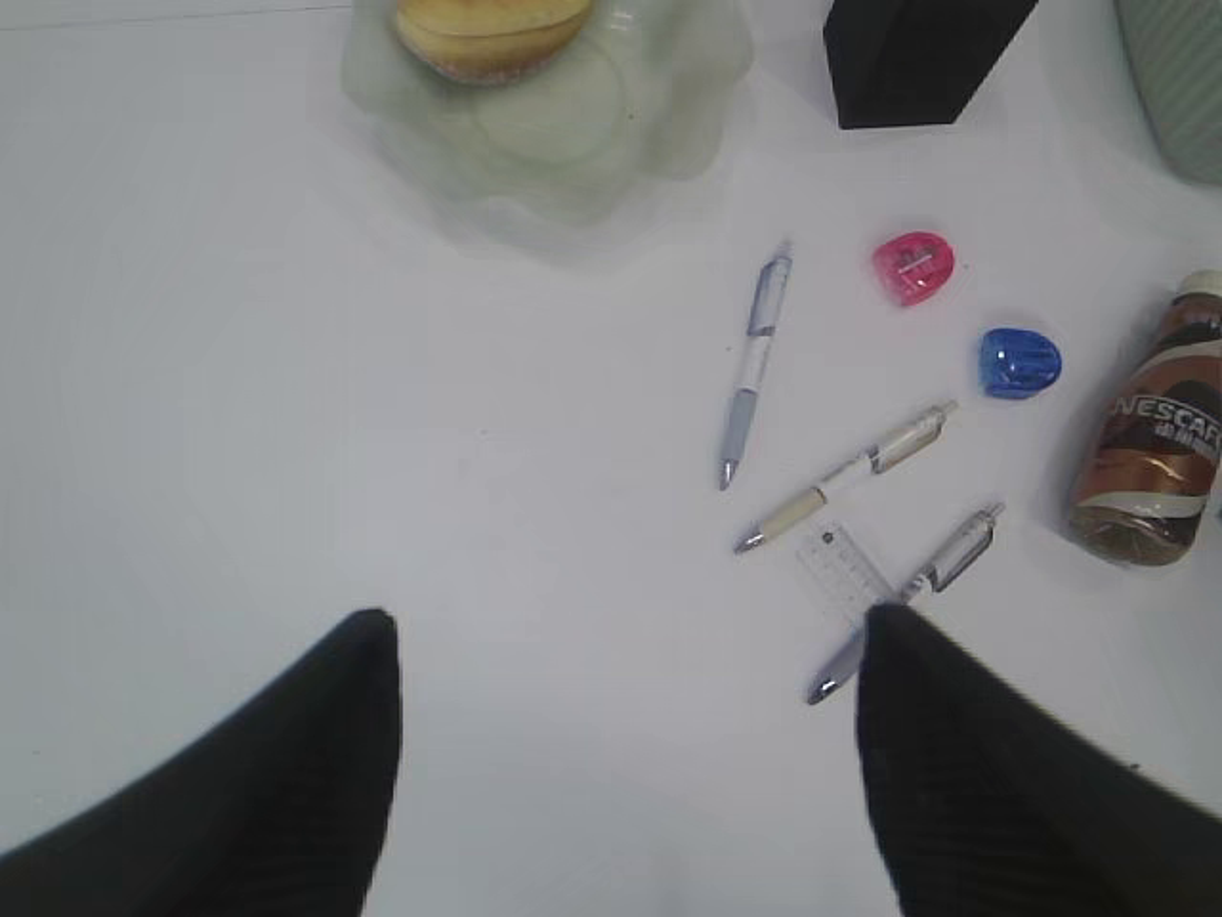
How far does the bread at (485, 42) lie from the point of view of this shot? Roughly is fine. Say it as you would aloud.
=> Fifty centimetres
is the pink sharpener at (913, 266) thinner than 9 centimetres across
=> Yes
